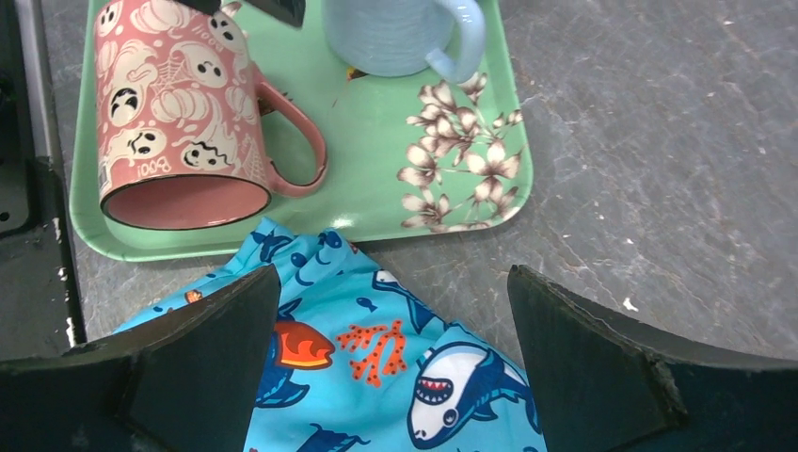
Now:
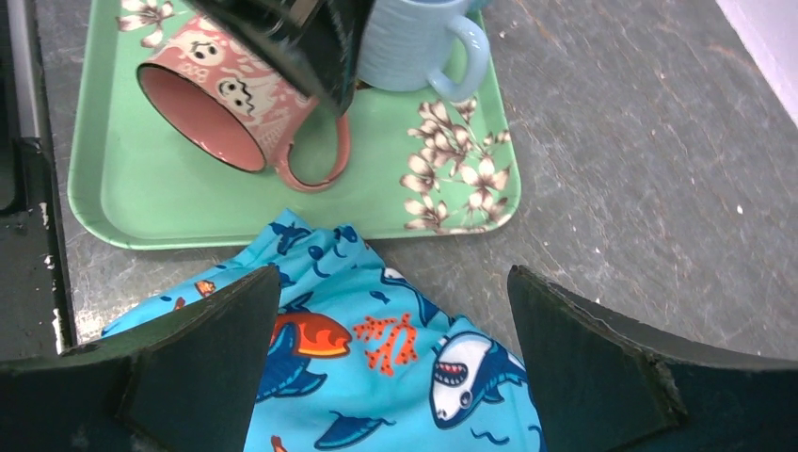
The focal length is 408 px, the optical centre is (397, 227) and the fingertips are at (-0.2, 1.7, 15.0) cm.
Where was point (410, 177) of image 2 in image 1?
[409, 170]
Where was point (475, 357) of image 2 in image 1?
[463, 371]
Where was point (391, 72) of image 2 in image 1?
[385, 56]
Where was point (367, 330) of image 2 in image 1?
[353, 339]
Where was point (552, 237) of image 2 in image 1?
[574, 228]
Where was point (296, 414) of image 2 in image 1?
[276, 426]
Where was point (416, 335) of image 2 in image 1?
[405, 344]
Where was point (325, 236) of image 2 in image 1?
[307, 243]
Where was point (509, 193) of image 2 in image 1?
[520, 182]
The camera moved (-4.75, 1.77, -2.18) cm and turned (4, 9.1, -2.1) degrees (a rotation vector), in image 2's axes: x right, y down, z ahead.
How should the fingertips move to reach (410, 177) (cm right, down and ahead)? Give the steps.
In image 1: (409, 170)
Lens distortion: small
Without the rotation = (409, 170) rotated by (-4, -9.1, 2.1) degrees = (346, 198)
Shift in x = 346 - 410 = -64 px
Pixels from centre = 346 - 397 = -51 px
Depth = (focal length * move right - pixels from centre * move ahead) / shift = (408 * (-4.75) - (-51) * (-2.18)) / (-64) = (-1938 - 111.18) / (-64) = -2049.18 / (-64) = 32.0 cm
Right of the camera = (x - centre x) * depth / focal length = (410 - 397) * 32.0 / 408 = 1.0 cm
Down from the camera = (y - centre y) * depth / focal length = (177 - 227) * 32.0 / 408 = -3.9 cm
Offset = (right, down, depth) - fingertips = (1.0, -3.9, 32.0) - (-0.2, 1.7, 15.0) = (1.2, -5.6, 17.0) cm
Between the fingers? no
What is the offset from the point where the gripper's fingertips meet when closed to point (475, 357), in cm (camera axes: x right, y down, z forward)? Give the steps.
In image 1: (463, 371)
Lens distortion: small
Without the rotation = (463, 371) rotated by (-4, -9.1, 2.1) degrees = (393, 403)
Shift in x = 393 - 475 = -82 px
Pixels from centre = 393 - 397 = -4 px
Depth = (focal length * move right - pixels from centre * move ahead) / shift = (408 * (-4.75) - (-4) * (-2.18)) / (-82) = (-1938 - 8.72) / (-82) = -1946.72 / (-82) = 23.7 cm
Right of the camera = (x - centre x) * depth / focal length = (475 - 397) * 23.7 / 408 = 4.5 cm
Down from the camera = (y - centre y) * depth / focal length = (357 - 227) * 23.7 / 408 = 7.6 cm
Offset = (right, down, depth) - fingertips = (4.5, 7.6, 23.7) - (-0.2, 1.7, 15.0) = (4.7, 5.9, 8.7) cm
Between the fingers? no
